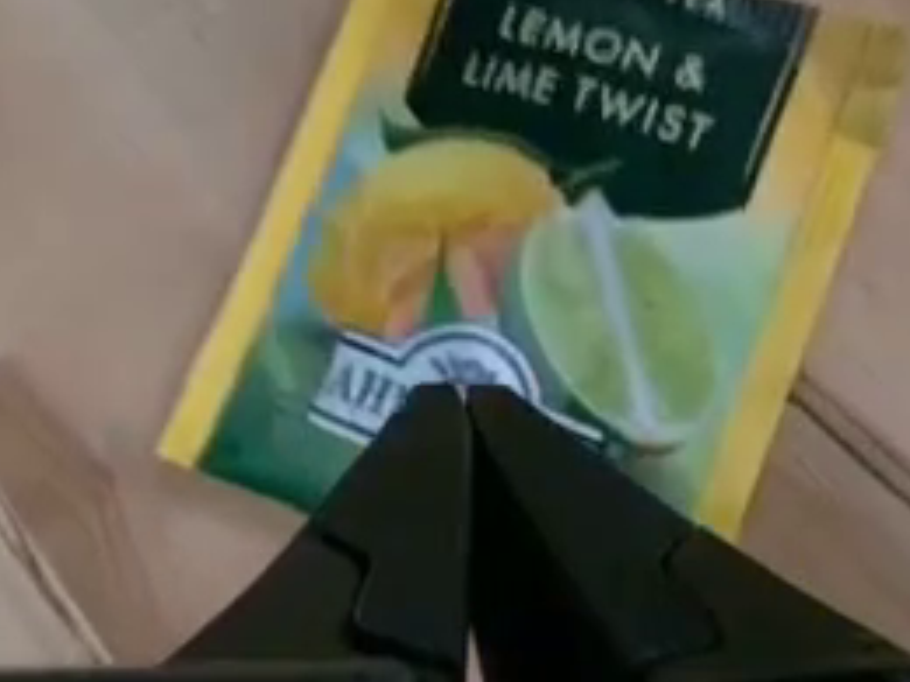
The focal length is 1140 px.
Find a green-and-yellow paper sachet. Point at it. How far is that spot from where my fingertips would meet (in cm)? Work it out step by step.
Where the fingertips would meet: at (477, 428), depth ≈ 10.9 cm
Green-and-yellow paper sachet: at (586, 141), depth ≈ 13.5 cm
Forward = object depth − fingertip depth = 13.5 − 10.9 = 2.6 cm
Right of the fingertips ≈ 1.5 cm
Down from the fingertips ≈ -3.0 cm
Straight-line distance = √(forward² + right² + down²) = √(2.6² + 1.5² + (-3.0)²) = 4.2 cm
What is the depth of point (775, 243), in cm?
12.5
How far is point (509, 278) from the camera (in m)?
0.134
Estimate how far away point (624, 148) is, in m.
0.133
